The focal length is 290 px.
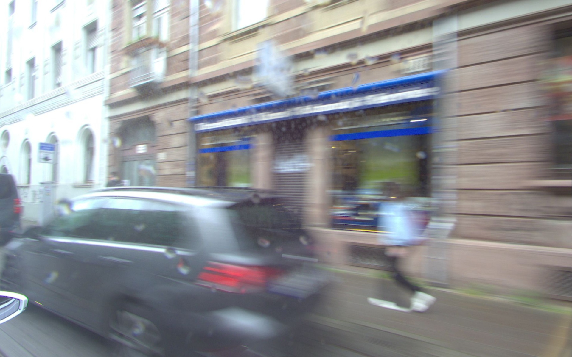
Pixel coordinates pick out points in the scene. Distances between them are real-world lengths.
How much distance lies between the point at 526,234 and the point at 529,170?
2.65 ft

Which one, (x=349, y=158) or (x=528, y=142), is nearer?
(x=528, y=142)

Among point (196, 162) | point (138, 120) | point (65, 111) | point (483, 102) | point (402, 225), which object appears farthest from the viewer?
point (65, 111)

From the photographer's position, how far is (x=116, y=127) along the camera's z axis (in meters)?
9.54

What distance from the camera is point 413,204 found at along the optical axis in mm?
3513

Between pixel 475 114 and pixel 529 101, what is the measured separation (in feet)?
2.01

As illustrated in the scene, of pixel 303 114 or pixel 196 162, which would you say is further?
pixel 196 162

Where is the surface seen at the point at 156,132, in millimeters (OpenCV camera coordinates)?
(-3928, -1491, 8828)

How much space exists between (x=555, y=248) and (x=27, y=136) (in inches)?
754

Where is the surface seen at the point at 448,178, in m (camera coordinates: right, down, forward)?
(2.39, -0.08, 4.31)

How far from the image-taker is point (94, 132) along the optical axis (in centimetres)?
1066

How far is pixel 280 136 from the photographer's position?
647cm

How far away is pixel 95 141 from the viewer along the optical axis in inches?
474

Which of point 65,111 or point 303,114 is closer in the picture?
point 303,114

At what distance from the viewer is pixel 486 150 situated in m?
4.13

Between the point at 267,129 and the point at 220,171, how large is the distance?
2544mm

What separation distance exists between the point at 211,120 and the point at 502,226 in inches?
237

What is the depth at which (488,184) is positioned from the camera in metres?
4.09

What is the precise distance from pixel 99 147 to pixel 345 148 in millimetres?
8856

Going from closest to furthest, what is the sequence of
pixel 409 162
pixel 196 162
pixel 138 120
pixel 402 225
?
pixel 402 225 → pixel 409 162 → pixel 196 162 → pixel 138 120

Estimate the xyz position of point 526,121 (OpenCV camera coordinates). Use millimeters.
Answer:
(3196, -801, 3896)

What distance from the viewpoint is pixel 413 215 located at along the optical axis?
11.6 ft

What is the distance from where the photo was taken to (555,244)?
372 cm
